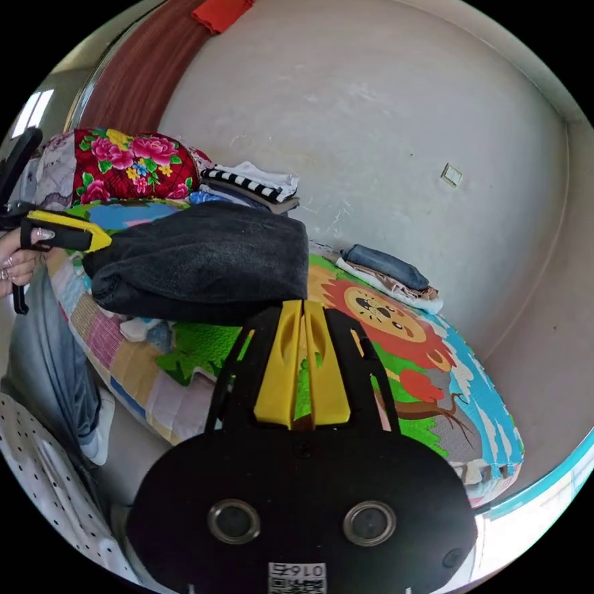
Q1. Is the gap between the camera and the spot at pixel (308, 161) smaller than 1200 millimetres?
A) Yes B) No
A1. A

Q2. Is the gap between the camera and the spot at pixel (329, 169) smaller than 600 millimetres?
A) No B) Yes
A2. A

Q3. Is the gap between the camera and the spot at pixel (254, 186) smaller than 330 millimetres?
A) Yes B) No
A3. B

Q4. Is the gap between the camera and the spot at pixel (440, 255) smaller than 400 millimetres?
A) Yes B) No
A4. B

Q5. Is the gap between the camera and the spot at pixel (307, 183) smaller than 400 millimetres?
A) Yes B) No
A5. B

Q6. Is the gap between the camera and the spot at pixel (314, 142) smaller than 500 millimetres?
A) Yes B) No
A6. B

